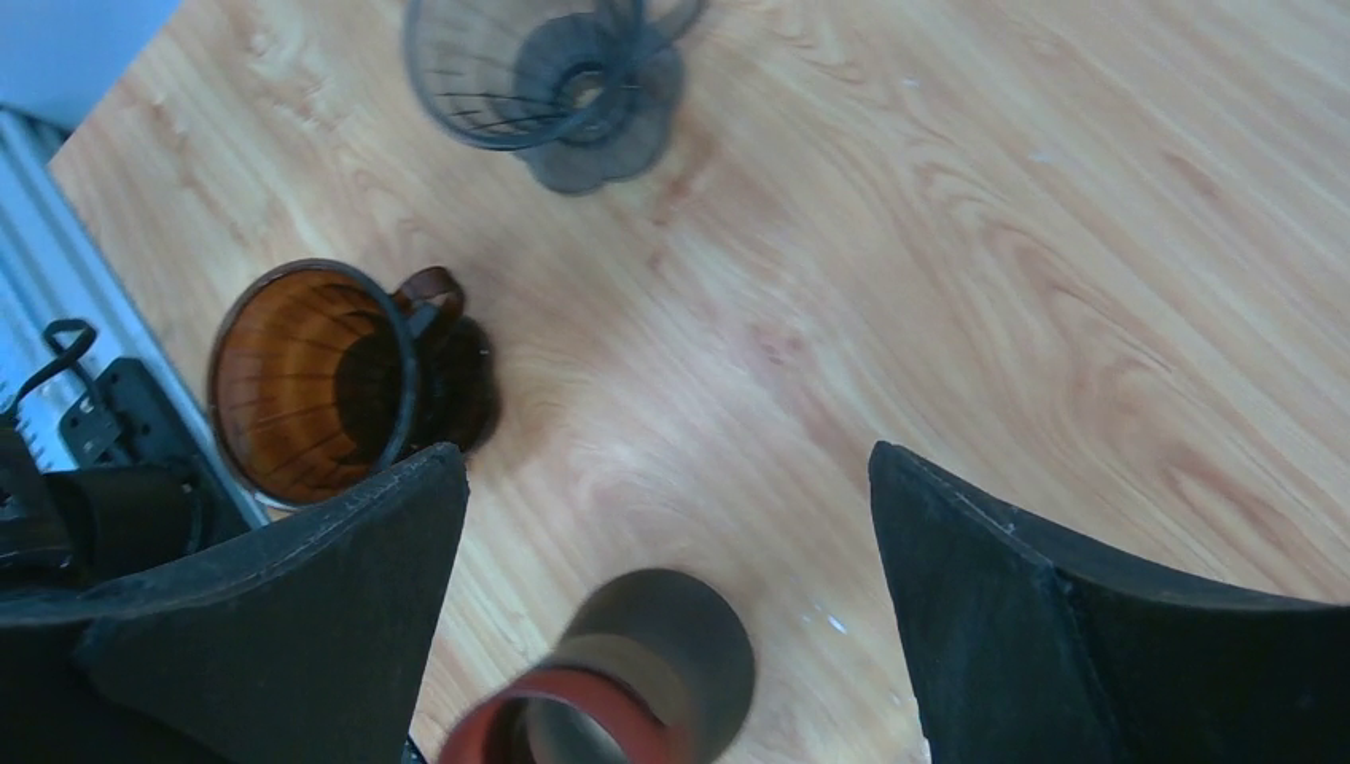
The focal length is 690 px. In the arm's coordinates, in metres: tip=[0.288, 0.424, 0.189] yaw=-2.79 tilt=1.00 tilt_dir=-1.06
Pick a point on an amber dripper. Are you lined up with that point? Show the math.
Amber dripper: at (349, 381)
Spot straight below the gripper: (748, 453)
Offset right in the image: about -0.195 m
Offset up in the image: about 0.037 m
Image right, in the arm's axes = (cos(yaw), sin(yaw)) = (cos(-2.79), sin(-2.79)) = (-0.939, -0.344)
Image up, in the arm's axes = (-sin(yaw), cos(yaw)) = (0.344, -0.939)
Move = offset right * image right + offset up * image up = -0.195 * (-0.939, -0.344) + 0.037 * (0.344, -0.939) = (0.196, 0.032) m
Goal = tip + move = (0.288, 0.424) + (0.196, 0.032) = (0.484, 0.456) m
Distance to move = sqrt(0.196^2 + 0.032^2) = 0.199 m
Lined up (within 0.02 m)? 0.199 >= 0.02, so no
